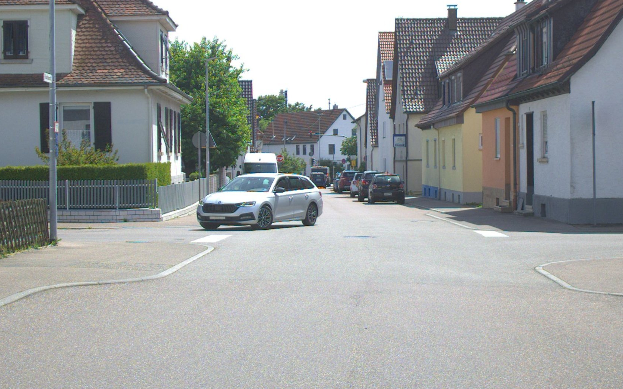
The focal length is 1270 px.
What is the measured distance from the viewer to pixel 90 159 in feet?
128

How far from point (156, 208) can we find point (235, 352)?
2672cm

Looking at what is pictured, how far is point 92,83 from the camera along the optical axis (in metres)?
42.0

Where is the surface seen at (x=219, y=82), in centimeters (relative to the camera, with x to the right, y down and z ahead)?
(-458, -558, 6343)

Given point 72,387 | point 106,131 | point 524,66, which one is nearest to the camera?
point 72,387

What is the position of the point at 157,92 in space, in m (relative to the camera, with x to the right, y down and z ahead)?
(-5.12, -3.36, 42.12)

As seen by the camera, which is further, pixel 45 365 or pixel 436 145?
pixel 436 145

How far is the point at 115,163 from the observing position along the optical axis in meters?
37.5

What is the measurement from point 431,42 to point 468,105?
2297cm

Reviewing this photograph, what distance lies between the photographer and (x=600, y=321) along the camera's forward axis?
44.2 ft

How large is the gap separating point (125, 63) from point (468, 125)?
18065 millimetres

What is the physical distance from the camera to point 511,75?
157ft

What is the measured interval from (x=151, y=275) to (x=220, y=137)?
35.6 meters

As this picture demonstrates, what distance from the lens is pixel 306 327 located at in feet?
40.4

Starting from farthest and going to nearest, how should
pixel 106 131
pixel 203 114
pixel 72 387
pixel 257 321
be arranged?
pixel 203 114
pixel 106 131
pixel 257 321
pixel 72 387

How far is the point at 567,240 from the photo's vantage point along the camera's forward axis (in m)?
27.0

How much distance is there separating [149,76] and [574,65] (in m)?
14.3

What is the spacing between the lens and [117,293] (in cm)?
1537

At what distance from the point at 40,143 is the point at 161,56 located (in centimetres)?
616

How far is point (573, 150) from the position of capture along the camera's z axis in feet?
113

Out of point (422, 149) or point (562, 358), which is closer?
point (562, 358)

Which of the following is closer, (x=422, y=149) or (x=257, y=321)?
(x=257, y=321)

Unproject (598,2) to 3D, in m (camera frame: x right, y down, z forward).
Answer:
(8.60, -5.71, 38.02)
